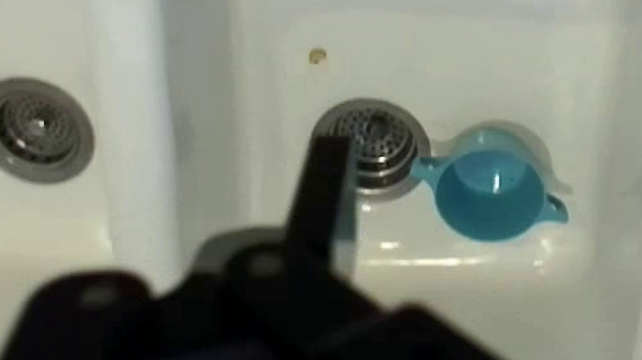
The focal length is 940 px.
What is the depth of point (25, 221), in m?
0.93
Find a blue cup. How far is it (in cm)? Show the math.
Pixel: (485, 181)
Opposite edges: (458, 138), (515, 236)
Size in the image = sqrt((515 - 458)**2 + (236 - 138)**2) = 113 px
True size ~ 10.4 cm
Depth = focal length * true size / size in the image = 940 * 10.4 / 113 = 86.5 cm
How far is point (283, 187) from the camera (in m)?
0.90
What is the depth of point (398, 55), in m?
0.83
